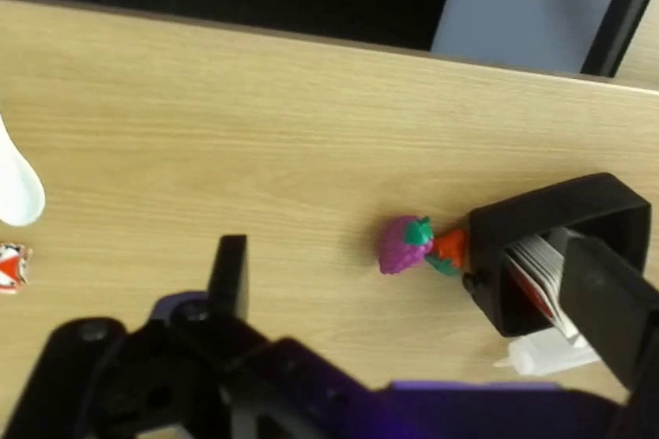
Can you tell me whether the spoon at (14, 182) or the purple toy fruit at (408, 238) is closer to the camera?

the spoon

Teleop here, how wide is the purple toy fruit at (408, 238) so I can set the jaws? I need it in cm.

approx. 5.6 cm

